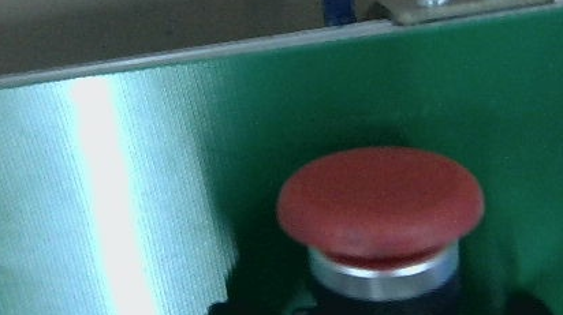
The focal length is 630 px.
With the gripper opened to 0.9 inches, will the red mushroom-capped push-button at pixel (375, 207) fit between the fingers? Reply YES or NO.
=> NO.
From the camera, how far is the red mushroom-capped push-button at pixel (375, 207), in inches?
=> 4.5
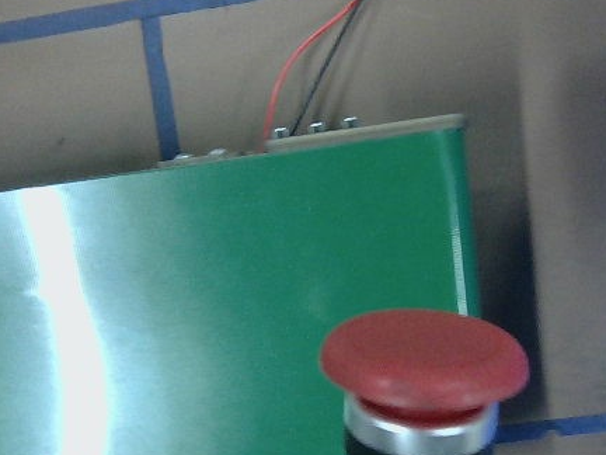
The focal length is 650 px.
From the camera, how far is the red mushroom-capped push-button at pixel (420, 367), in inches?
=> 4.9
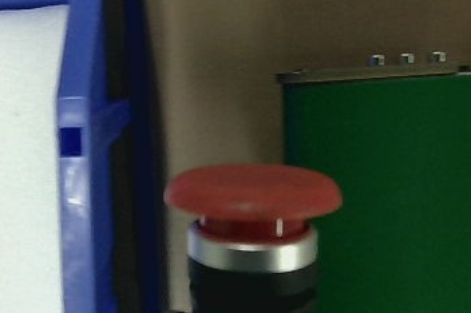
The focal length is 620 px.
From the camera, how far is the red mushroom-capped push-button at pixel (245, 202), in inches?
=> 6.2
